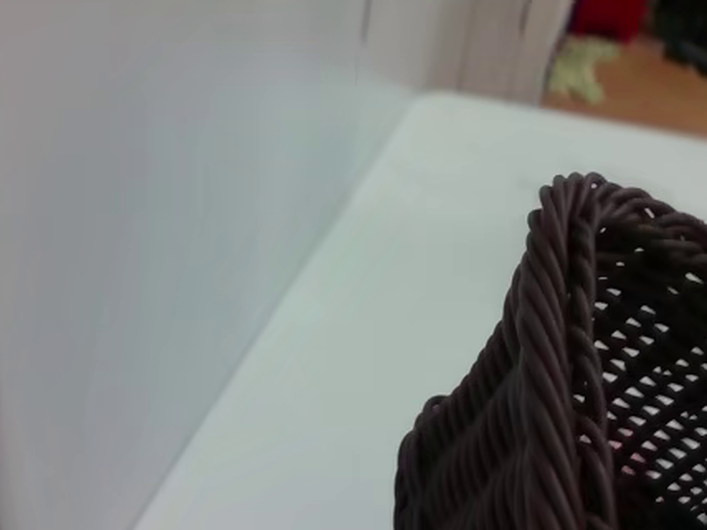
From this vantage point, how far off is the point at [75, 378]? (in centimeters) 35.1 cm.
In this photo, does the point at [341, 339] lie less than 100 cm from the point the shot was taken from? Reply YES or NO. YES.
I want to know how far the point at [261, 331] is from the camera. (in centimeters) 57.5 cm.
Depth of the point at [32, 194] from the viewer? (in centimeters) 29.0 cm.
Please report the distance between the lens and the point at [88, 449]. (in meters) 0.379 m.
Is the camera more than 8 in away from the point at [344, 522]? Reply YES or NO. YES.
